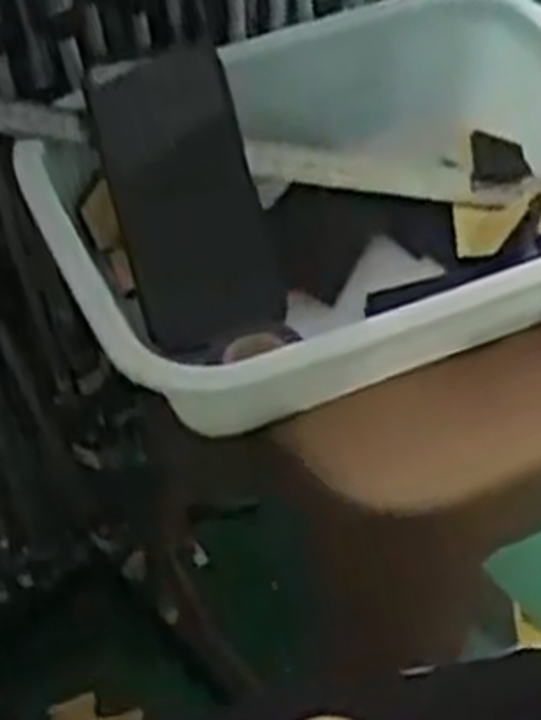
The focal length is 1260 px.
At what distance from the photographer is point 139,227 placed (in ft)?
2.553

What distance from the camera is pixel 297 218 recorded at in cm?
78.3

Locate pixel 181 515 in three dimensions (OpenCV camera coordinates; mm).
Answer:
(-76, 133, 1071)

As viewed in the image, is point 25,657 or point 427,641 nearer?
point 25,657

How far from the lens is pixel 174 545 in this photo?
108.6 cm

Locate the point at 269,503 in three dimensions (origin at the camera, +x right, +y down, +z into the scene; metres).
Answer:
(-0.001, 0.125, 1.094)

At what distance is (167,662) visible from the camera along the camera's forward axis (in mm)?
1131

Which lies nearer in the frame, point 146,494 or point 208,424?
point 208,424

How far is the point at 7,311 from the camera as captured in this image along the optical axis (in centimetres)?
87.6

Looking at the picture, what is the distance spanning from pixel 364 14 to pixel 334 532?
0.497 meters

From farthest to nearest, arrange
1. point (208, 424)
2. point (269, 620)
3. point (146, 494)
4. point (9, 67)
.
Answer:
point (269, 620)
point (146, 494)
point (9, 67)
point (208, 424)

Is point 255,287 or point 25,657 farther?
point 25,657

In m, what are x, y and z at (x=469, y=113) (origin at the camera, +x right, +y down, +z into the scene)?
(0.122, -0.148, 0.794)

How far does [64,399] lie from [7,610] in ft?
0.731

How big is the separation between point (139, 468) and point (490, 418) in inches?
16.58

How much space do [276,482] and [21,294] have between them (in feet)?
1.018

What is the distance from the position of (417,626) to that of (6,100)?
2.128 feet

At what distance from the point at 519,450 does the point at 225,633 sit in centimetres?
55.5

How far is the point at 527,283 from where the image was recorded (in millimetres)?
642

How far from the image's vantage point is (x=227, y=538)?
109.9 centimetres

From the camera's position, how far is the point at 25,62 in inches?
29.73

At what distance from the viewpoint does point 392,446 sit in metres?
0.647

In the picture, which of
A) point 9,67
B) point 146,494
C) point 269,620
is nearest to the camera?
point 9,67
